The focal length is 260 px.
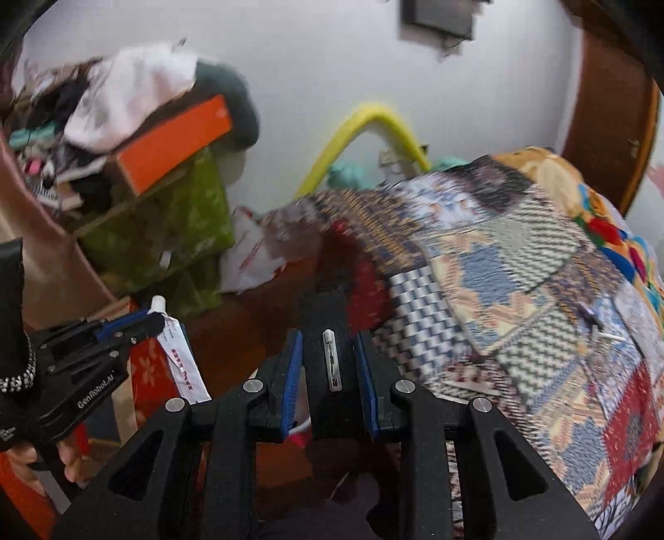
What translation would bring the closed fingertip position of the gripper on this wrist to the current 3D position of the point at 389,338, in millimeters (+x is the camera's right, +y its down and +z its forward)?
(92, 55, 222)

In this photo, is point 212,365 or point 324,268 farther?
point 212,365

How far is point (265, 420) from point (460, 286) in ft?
1.268

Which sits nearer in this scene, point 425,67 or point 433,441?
point 433,441

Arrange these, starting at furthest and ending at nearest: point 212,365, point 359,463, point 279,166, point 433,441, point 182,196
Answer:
point 279,166, point 212,365, point 359,463, point 182,196, point 433,441

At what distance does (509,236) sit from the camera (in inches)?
17.56

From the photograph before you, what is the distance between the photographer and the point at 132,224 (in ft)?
1.573

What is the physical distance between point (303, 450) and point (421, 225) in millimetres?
657

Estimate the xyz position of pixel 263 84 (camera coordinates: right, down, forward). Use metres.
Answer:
(-0.227, -0.709, 0.744)

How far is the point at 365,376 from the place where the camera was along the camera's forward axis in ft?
0.287

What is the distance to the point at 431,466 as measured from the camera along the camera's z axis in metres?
0.046

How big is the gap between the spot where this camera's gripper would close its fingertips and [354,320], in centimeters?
27.2

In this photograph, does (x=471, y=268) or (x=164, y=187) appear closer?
(x=471, y=268)

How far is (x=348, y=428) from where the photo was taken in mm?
99

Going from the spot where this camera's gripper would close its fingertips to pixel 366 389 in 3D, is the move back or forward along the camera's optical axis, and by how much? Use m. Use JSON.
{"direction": "back", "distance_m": 0.047}

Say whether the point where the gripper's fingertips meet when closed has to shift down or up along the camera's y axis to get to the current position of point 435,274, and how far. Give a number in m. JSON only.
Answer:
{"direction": "up", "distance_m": 0.037}

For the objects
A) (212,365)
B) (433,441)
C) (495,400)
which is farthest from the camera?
(212,365)

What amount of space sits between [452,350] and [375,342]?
120 mm

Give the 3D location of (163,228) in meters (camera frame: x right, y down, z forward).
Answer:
(-0.404, -0.117, 0.548)

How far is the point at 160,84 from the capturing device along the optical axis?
35.8 cm

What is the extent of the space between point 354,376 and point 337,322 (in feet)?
0.092

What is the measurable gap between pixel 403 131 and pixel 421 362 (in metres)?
1.119

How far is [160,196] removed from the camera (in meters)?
0.475

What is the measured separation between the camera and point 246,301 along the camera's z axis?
95.2 cm

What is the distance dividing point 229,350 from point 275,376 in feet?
2.723

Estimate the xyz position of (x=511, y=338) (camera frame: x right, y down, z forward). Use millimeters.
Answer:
(287, 97, 307)

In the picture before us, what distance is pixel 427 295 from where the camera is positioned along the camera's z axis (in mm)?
355
